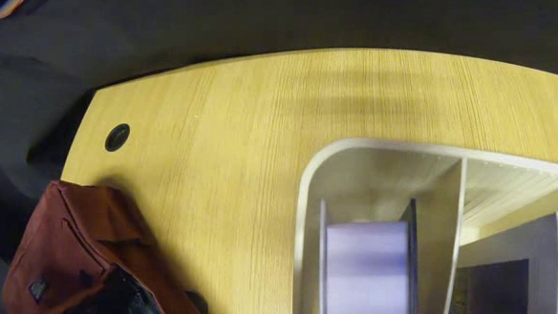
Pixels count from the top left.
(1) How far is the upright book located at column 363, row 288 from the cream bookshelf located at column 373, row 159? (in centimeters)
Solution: 8.8 cm.
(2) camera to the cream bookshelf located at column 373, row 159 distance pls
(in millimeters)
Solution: 166 mm.
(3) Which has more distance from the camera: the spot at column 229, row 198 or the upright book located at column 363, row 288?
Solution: The spot at column 229, row 198.
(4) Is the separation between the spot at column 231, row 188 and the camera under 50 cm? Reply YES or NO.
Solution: YES.
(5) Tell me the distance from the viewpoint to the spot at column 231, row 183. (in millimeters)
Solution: 381 mm.
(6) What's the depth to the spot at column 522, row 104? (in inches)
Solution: 12.9 in.
